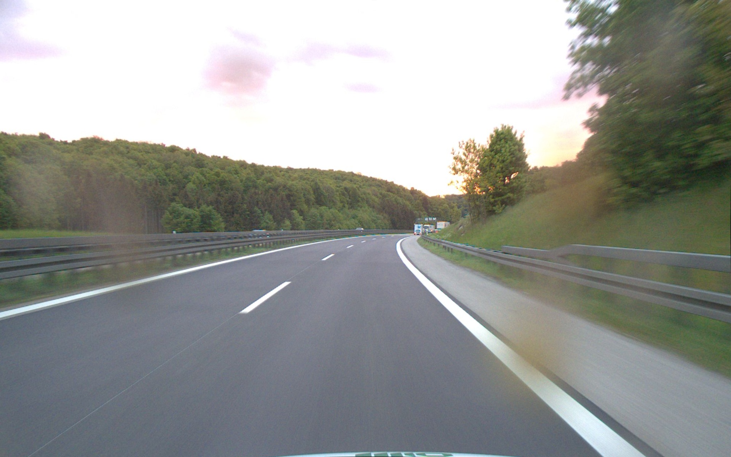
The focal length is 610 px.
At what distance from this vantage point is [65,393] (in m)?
5.61

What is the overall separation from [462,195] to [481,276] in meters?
41.7

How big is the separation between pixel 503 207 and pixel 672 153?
3474cm

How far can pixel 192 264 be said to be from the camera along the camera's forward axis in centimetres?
2433

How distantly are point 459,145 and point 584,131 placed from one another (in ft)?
88.2

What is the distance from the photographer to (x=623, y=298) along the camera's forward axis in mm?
11369

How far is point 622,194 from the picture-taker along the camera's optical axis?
23.5m

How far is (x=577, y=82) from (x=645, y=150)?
17.1 feet

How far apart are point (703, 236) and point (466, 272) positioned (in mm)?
8078

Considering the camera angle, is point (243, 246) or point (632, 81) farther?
point (243, 246)

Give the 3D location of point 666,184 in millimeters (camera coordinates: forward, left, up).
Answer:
(22895, -10973, 1447)

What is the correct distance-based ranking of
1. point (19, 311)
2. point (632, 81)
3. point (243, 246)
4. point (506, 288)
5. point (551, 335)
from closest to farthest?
point (551, 335) → point (19, 311) → point (506, 288) → point (632, 81) → point (243, 246)

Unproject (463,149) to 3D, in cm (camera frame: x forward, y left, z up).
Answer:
(5685, -849, 662)

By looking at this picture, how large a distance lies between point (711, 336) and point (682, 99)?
17.1 meters

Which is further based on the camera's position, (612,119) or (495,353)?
(612,119)

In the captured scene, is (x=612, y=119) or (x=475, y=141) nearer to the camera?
(x=612, y=119)

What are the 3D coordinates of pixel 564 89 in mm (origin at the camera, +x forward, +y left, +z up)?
(27658, -8661, 5794)

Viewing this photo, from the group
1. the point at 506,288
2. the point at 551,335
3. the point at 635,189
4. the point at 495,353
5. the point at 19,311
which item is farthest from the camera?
the point at 635,189

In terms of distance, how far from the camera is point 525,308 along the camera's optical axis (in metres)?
12.3

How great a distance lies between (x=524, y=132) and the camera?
2376 inches

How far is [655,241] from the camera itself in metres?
18.6

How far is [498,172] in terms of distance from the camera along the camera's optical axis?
5784 cm

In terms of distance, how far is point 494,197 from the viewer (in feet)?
193
